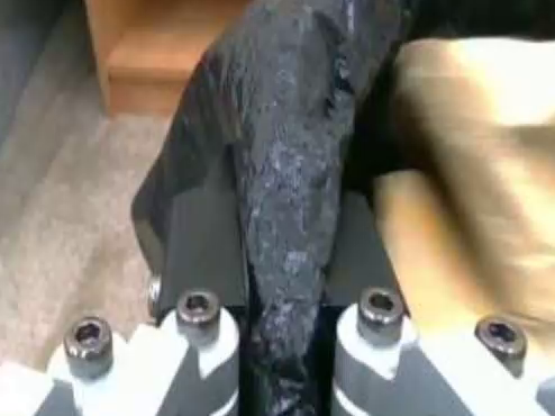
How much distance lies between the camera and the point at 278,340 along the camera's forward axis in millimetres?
98

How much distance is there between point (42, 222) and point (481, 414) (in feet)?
2.16

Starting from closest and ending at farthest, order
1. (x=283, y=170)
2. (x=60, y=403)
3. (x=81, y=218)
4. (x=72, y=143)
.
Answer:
(x=60, y=403), (x=283, y=170), (x=81, y=218), (x=72, y=143)

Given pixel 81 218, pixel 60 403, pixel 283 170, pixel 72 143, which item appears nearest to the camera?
pixel 60 403

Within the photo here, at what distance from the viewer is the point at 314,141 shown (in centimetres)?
11.3

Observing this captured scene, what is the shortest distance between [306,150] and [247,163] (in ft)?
0.04

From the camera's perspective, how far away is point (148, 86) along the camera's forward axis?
2.531 ft

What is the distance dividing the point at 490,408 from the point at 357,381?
0.077ft

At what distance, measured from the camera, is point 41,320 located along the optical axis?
561 mm

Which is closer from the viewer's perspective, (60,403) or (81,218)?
(60,403)

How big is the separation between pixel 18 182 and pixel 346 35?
677 mm

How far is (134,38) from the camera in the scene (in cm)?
79.4

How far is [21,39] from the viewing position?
2.693 feet

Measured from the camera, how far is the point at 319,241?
106mm

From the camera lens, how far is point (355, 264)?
10.8cm

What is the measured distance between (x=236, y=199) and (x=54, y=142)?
0.71 m

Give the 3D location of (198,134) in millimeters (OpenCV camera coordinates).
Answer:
(-21, -15, 146)

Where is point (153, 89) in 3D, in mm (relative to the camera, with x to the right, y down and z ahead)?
(-179, -129, 772)

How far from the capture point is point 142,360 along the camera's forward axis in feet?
0.27

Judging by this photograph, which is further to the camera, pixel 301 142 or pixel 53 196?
pixel 53 196

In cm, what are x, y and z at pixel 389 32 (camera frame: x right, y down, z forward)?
(2.6, -3.2, 13.5)

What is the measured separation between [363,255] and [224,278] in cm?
2.7

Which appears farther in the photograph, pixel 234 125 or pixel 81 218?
pixel 81 218
